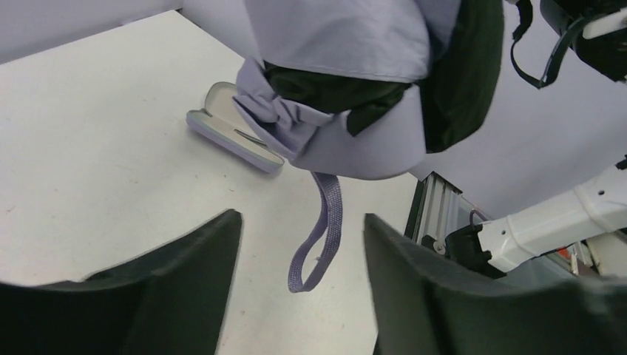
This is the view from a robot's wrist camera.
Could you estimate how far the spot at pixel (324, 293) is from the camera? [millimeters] 487 millimeters from the camera.
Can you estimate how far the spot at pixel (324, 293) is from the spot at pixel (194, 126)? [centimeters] About 34.2 centimeters apart.
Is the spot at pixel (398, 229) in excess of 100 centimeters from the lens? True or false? false
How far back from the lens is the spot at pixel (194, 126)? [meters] About 0.531 meters from the camera.
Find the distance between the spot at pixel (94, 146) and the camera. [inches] The spot at pixel (94, 146) sits about 18.3 inches away.
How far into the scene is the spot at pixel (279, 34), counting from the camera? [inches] Estimated at 3.5 inches.
